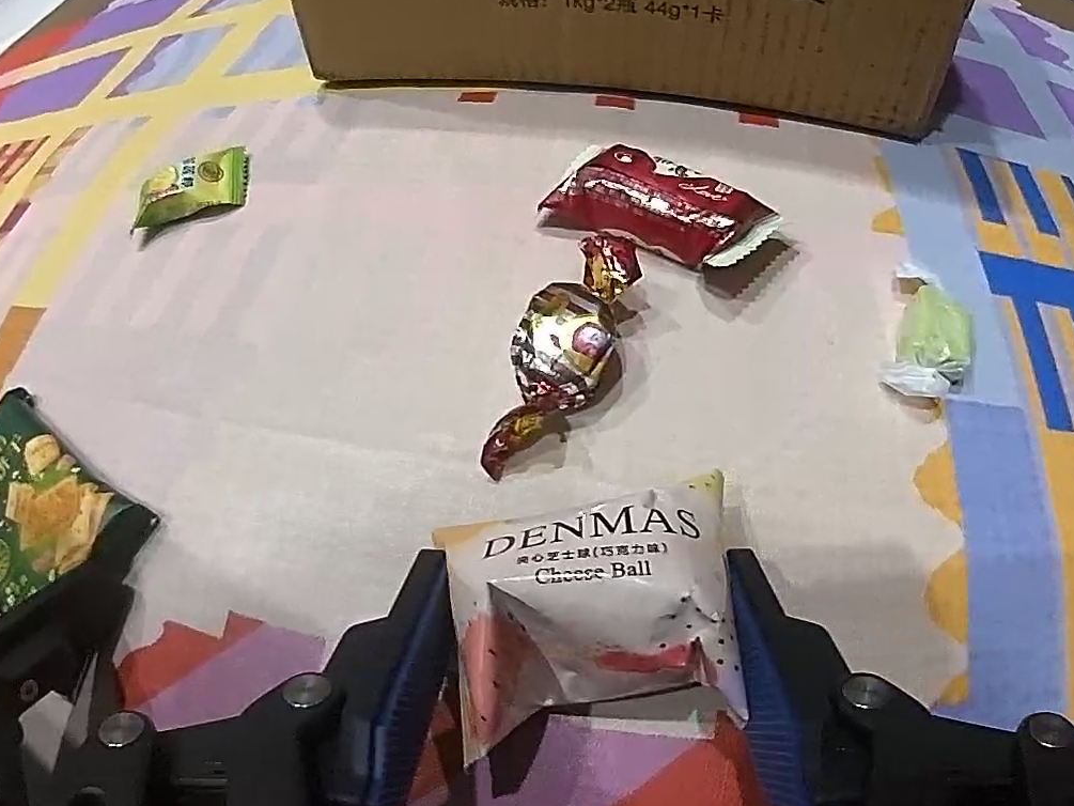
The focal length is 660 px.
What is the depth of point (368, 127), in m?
0.213
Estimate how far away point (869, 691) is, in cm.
7.4
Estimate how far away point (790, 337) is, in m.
0.159
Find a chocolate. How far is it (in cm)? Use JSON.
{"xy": [565, 335], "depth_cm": 14.0}
